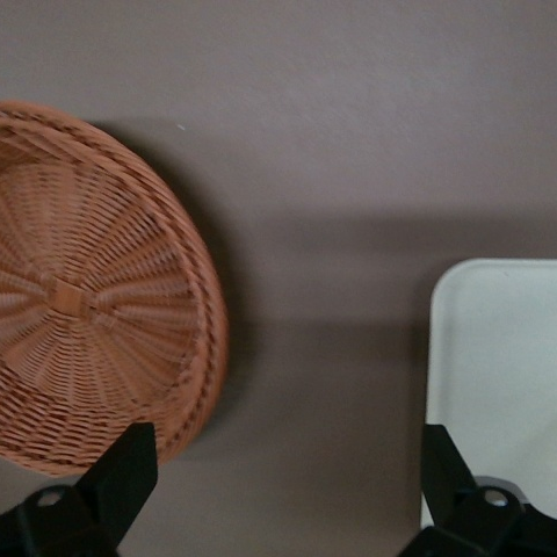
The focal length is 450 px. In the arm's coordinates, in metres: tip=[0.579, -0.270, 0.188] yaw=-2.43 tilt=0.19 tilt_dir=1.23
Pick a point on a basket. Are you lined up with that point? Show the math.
Basket: at (88, 318)
Going straight down, the gripper lands at: (348, 289)
Offset right in the picture ~ -0.215 m
Offset up in the picture ~ -0.027 m
Picture right, in the arm's axes = (cos(yaw), sin(yaw)) = (cos(-2.43), sin(-2.43)) = (-0.757, -0.653)
Picture up, in the arm's axes = (-sin(yaw), cos(yaw)) = (0.653, -0.757)
Move = offset right * picture right + offset up * picture up = -0.215 * (-0.757, -0.653) + (-0.027) * (0.653, -0.757) = (0.145, 0.161) m
Target = tip + move = (0.579, -0.270) + (0.145, 0.161) = (0.724, -0.109) m
Length of the move = sqrt(0.145**2 + 0.161**2) = 0.217 m
Lined up (within 0.02 m)? 0.217 >= 0.02, so no
